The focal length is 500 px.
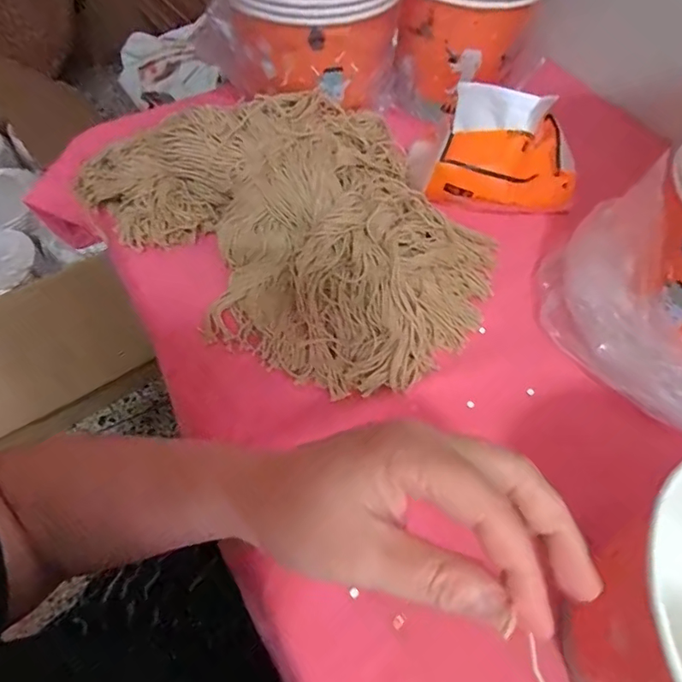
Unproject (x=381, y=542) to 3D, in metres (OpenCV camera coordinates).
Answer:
(0.014, 0.072, 0.181)

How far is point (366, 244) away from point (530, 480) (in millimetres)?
226

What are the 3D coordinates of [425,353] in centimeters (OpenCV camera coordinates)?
(6.4, 1.0, 38.0)

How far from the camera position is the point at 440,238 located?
16.54 inches

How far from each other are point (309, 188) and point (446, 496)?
0.270 metres

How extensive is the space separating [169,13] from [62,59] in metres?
0.371

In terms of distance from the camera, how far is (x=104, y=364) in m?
0.961

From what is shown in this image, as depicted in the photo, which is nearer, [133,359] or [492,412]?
[492,412]

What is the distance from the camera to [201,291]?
41.3 cm

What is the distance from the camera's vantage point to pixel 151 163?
1.388ft

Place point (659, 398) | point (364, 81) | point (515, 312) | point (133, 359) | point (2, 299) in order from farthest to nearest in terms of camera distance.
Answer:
1. point (133, 359)
2. point (2, 299)
3. point (364, 81)
4. point (515, 312)
5. point (659, 398)

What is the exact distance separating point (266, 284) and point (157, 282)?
3.82 inches

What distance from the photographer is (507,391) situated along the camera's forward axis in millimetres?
387

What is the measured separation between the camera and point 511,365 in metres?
0.399

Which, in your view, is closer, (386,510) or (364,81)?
(386,510)

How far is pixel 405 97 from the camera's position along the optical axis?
1.759ft

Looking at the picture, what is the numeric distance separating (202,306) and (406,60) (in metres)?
0.333

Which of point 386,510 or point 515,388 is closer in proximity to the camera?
point 386,510

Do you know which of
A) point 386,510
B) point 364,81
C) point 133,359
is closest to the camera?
point 386,510

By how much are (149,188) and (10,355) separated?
1.905 ft

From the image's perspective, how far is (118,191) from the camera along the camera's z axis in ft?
1.445

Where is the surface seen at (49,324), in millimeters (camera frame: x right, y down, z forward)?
(-496, -28, 850)

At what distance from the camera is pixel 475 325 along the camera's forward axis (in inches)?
16.22
